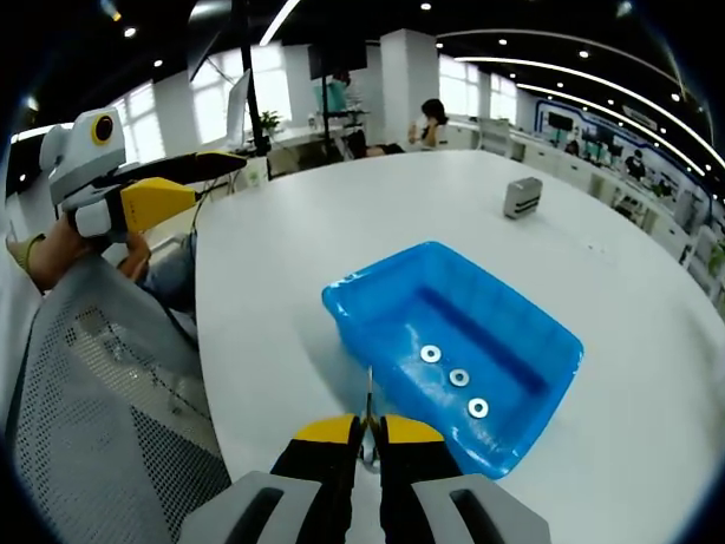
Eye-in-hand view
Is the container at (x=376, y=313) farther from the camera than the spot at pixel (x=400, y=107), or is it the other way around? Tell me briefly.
Looks like the spot at pixel (x=400, y=107).
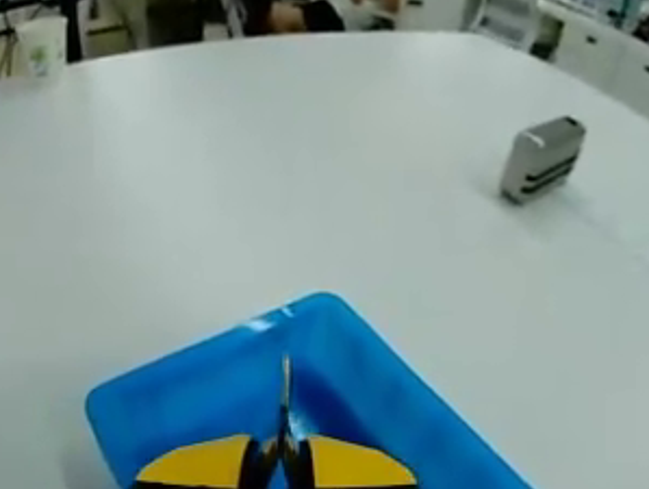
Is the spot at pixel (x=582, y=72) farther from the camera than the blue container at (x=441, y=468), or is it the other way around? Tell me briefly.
Looks like the spot at pixel (x=582, y=72).
